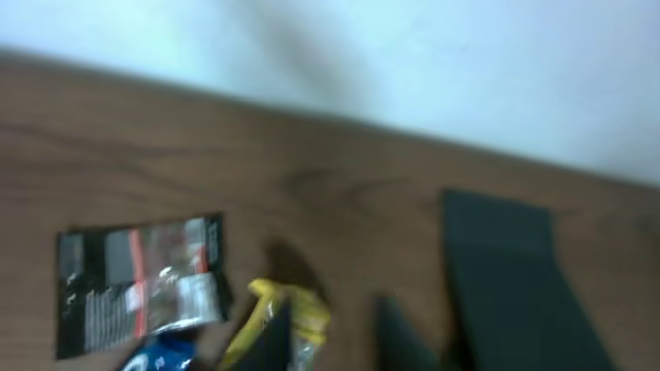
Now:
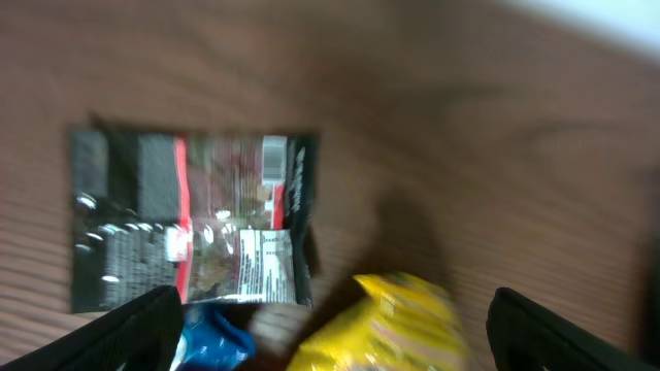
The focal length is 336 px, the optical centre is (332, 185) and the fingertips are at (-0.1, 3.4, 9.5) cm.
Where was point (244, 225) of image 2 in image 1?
[181, 275]
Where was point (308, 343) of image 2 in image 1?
[230, 346]
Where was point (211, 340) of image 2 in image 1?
[165, 352]
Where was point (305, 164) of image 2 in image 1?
[218, 231]
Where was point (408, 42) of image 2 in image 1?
[270, 154]
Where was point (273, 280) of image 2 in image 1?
[204, 307]
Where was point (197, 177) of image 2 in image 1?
[145, 252]
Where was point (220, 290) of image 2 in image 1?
[167, 322]
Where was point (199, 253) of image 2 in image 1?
[151, 300]
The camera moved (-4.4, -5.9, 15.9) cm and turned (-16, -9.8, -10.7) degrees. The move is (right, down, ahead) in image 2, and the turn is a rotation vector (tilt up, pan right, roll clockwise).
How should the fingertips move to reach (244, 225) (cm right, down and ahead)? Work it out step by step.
Same point in image 1: (181, 275)
Lens distortion: small
With the camera's turn undone = (181, 275) rotated by (16, 9.8, 10.7) degrees = (244, 155)
Shift in y = 155 - 225 = -70 px
Pixels from centre = 155 - 185 = -30 px
Depth = (focal length * move down - pixels from centre * move ahead) / shift = (336 * (-5.9) - (-30) * 15.9) / (-70) = (-1982.4 - (-477)) / (-70) = -1505.4 / (-70) = 21.5 cm
Right of the camera = (x - centre x) * depth / focal length = (244 - 332) * 21.5 / 336 = -5.6 cm
Down from the camera = (y - centre y) * depth / focal length = (225 - 185) * 21.5 / 336 = 2.6 cm
Offset = (right, down, depth) - fingertips = (-5.6, 2.6, 21.5) - (-0.1, 3.4, 9.5) = (-5.5, -0.8, 12.0) cm
Between the fingers? no
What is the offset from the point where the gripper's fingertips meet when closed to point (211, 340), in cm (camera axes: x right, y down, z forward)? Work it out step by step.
Same point in image 1: (165, 352)
Lens distortion: small
With the camera's turn undone = (165, 352) rotated by (16, 9.8, 10.7) degrees = (226, 217)
Shift in y = 217 - 340 = -123 px
Pixels from centre = 217 - 185 = 32 px
Depth = (focal length * move down - pixels from centre * move ahead) / shift = (336 * (-5.9) - 32 * 15.9) / (-123) = (-1982.4 - 508.8) / (-123) = -2491.2 / (-123) = 20.3 cm
Right of the camera = (x - centre x) * depth / focal length = (211 - 332) * 20.3 / 336 = -7.3 cm
Down from the camera = (y - centre y) * depth / focal length = (340 - 185) * 20.3 / 336 = 9.4 cm
Offset = (right, down, depth) - fingertips = (-7.3, 9.4, 20.3) - (-0.1, 3.4, 9.5) = (-7.2, 6.0, 10.8) cm
Between the fingers? no
